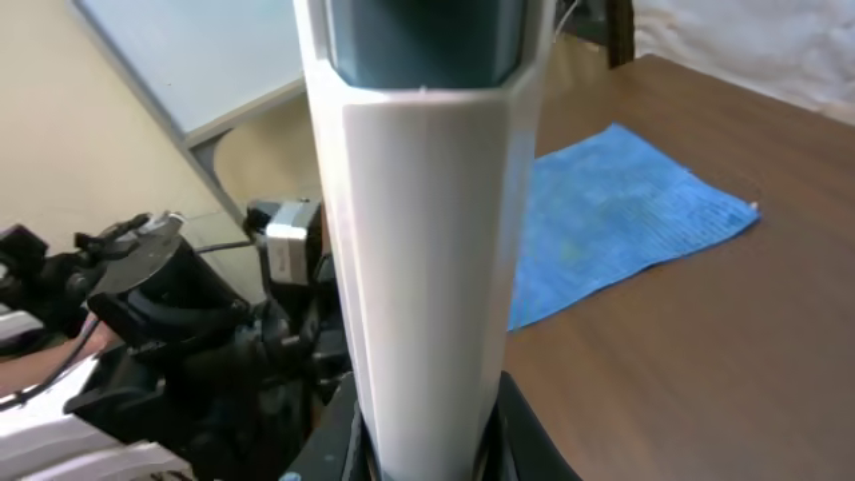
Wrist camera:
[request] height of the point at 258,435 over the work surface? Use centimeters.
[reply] It's 10.5 cm up.
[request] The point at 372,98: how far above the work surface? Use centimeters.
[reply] It's 38.9 cm up.
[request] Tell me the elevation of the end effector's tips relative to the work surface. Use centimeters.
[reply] I'd estimate 32.2 cm.
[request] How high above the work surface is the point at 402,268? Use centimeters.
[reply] Its height is 36.9 cm.
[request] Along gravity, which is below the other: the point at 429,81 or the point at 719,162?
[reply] It's the point at 719,162.
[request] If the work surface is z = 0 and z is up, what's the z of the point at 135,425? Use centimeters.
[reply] It's 17.5 cm up.
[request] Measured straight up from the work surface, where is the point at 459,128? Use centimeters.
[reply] Its height is 38.3 cm.
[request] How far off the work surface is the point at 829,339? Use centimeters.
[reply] It's 0.0 cm up.
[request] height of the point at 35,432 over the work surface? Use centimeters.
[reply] It's 19.3 cm up.
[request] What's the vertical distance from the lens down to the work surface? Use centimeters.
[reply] It's 40.3 cm up.
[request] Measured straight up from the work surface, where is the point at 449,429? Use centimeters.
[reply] Its height is 33.8 cm.
